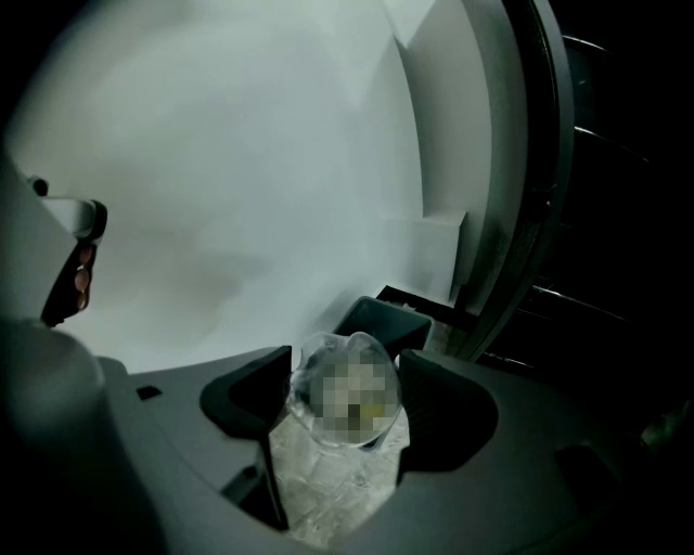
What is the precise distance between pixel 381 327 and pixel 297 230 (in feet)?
1.022

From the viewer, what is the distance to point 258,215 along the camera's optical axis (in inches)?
10.30

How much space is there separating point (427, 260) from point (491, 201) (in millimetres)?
248

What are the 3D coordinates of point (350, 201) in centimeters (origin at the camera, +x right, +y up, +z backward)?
(0.9, 18.9, -41.6)

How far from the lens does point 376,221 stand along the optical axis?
520mm

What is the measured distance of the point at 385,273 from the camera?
2.101 ft

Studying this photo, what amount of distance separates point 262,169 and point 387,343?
0.494 metres

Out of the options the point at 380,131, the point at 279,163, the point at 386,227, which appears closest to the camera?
the point at 279,163

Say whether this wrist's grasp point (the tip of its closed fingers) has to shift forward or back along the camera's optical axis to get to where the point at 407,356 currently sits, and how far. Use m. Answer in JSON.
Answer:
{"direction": "back", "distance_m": 0.031}

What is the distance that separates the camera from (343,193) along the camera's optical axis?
390 millimetres

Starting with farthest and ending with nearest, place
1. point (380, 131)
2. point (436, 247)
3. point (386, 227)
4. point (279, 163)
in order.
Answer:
point (386, 227) → point (436, 247) → point (380, 131) → point (279, 163)

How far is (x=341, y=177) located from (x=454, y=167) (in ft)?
0.984

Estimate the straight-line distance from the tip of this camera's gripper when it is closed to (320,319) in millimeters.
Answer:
354

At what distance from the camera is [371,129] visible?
34.3 centimetres

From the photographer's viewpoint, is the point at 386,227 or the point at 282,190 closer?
the point at 282,190

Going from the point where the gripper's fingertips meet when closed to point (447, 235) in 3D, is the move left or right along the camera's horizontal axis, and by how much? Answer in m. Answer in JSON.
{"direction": "right", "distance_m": 0.271}

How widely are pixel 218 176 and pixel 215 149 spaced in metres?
0.045

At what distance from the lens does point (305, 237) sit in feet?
1.140

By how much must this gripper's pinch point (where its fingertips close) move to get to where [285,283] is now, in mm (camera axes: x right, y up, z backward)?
(-126, 28, -233)

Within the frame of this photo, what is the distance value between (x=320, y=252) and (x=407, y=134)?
35.4 centimetres

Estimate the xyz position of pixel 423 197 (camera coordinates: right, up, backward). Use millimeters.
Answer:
(203, 199, -395)

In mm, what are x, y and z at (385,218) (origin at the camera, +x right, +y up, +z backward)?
(118, 168, -491)

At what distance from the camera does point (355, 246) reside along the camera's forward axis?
0.477m

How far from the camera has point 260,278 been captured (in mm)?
295

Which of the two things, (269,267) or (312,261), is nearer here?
(269,267)

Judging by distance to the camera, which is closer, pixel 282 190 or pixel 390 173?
pixel 282 190

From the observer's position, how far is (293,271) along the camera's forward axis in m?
0.347
